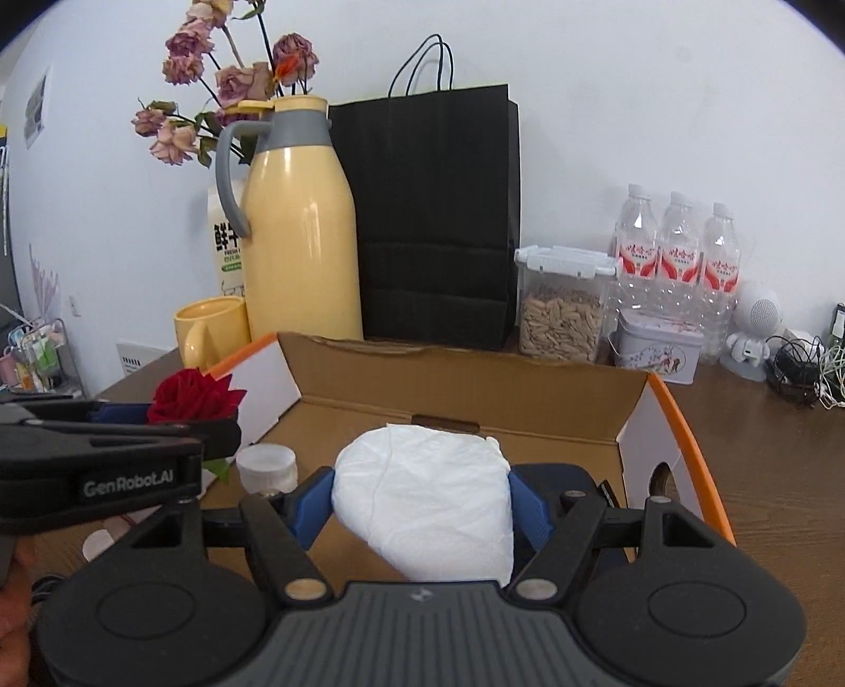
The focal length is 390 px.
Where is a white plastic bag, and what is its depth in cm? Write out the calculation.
Position in the image: (423, 494)
Edge pixels: (332, 498), (510, 508)
Span in the image = √((510 − 332)² + (508 − 498)²) = 178 px
Physical span ≈ 6.0 cm
Depth = focal length × physical span / span in the image = 390 × 6.0 / 178 = 13.1 cm
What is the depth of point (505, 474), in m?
0.135
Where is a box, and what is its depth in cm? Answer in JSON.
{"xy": [664, 346], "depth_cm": 39.1}
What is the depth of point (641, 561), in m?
0.058
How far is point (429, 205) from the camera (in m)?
0.444
